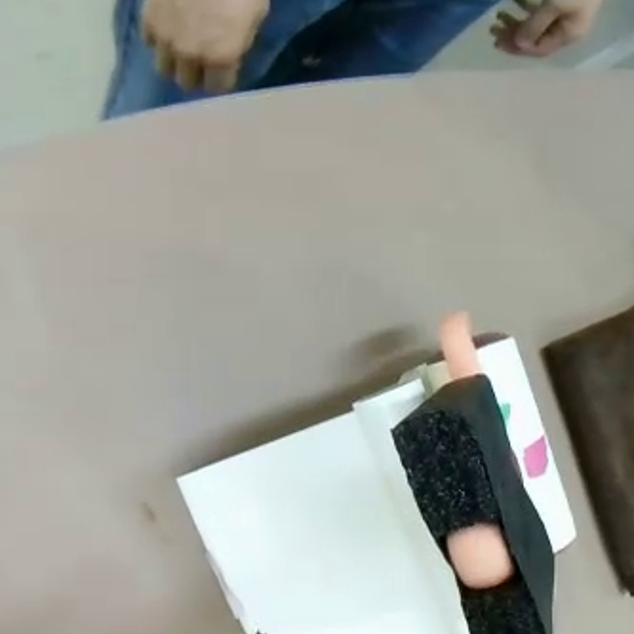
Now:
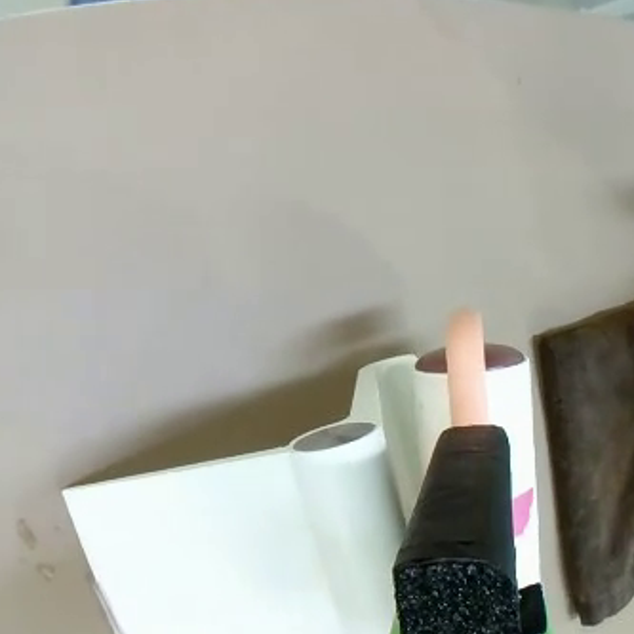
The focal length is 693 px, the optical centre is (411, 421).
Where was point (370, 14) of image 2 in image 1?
[368, 99]
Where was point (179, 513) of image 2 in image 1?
[272, 479]
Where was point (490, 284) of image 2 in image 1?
[500, 301]
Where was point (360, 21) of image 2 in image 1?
[361, 106]
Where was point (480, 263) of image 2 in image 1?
[489, 285]
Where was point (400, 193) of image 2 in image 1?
[414, 236]
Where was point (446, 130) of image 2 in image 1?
[444, 182]
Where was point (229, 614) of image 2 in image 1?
[318, 558]
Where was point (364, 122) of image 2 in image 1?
[377, 184]
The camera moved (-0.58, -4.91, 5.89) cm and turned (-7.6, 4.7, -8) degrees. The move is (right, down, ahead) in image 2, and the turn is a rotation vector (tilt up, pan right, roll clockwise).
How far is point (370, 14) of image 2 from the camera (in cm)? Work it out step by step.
In image 1: (368, 99)
Lens distortion: too large to triangulate
Depth by eye ≈ 26.8 cm
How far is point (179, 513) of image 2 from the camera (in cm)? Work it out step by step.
In image 1: (272, 479)
Lens distortion: too large to triangulate
Depth by eye ≈ 20.0 cm
